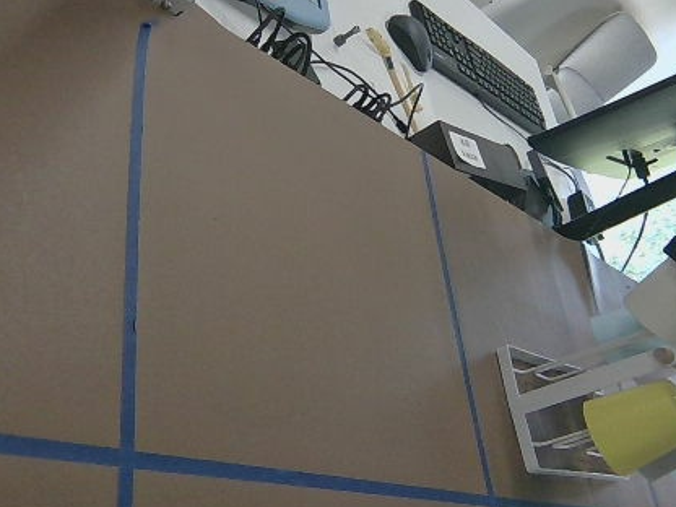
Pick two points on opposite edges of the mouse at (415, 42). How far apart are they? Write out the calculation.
Actual size ≈ 10.4 cm
Opposite edges: (395, 15), (432, 64)
Size in the image = sqrt((432 - 395)^2 + (64 - 15)^2) = 61 px
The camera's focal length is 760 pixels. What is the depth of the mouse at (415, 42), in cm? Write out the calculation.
Distance = focal length * actual size / size in the image = 760 * 10.4 / 61 = 129.6 cm
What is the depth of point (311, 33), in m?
1.03
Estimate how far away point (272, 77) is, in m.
0.73
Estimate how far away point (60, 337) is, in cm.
43.8
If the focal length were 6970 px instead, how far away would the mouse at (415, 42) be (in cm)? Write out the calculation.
Distance = focal length * actual size / size in the image = 6970 * 10.4 / 61 = 1188.3 cm
